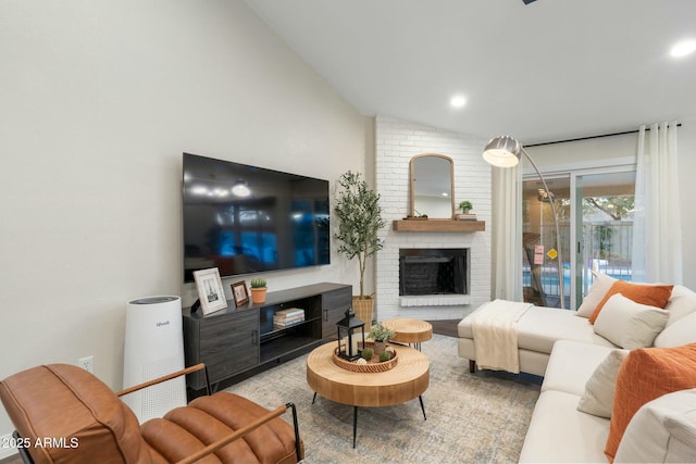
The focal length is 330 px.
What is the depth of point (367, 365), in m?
1.987
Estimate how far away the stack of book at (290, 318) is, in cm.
306.2
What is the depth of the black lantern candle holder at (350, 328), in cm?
210.5
